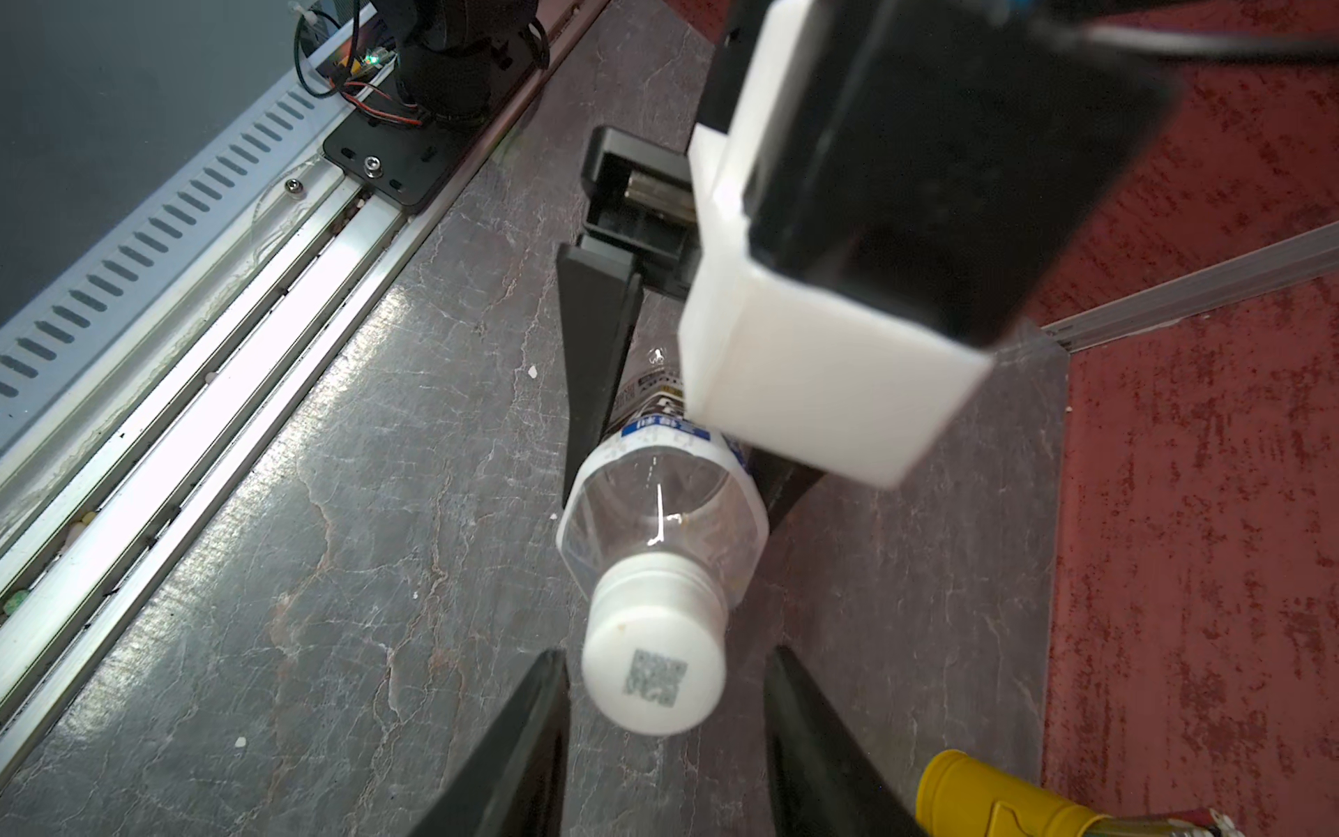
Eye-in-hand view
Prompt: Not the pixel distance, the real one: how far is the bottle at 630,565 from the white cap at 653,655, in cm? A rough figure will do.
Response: Roughly 2 centimeters.

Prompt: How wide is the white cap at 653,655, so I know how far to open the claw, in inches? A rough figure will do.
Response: Roughly 1 inch.

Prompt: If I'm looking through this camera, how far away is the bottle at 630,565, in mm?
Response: I'd say 100 millimeters.

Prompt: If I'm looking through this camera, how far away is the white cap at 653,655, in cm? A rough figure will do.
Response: Approximately 9 centimeters.

